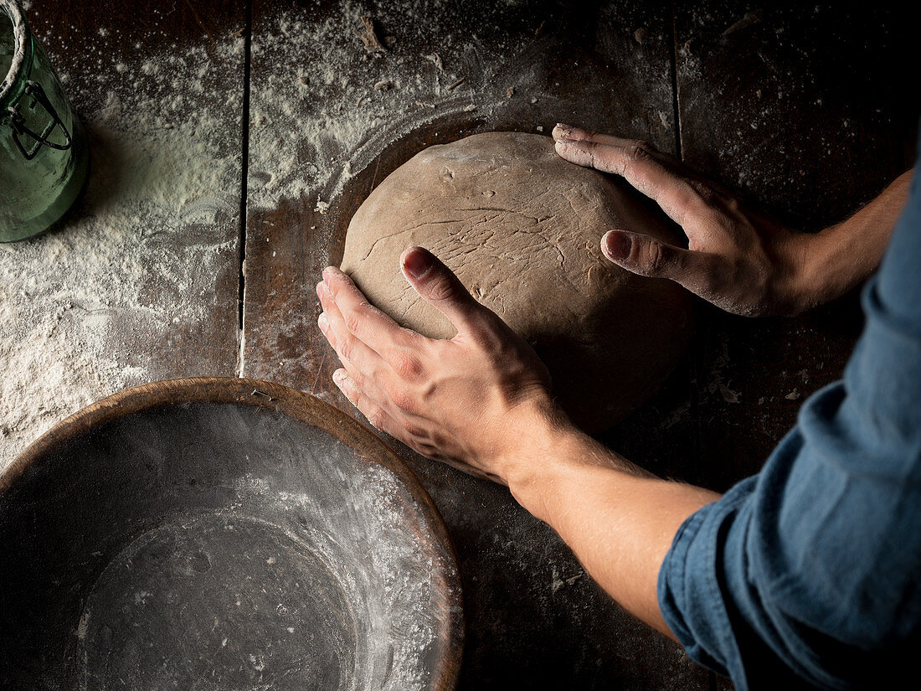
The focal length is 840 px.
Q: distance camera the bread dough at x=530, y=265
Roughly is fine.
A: 60 cm or so.
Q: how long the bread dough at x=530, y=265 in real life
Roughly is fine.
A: About 25 cm, I think.
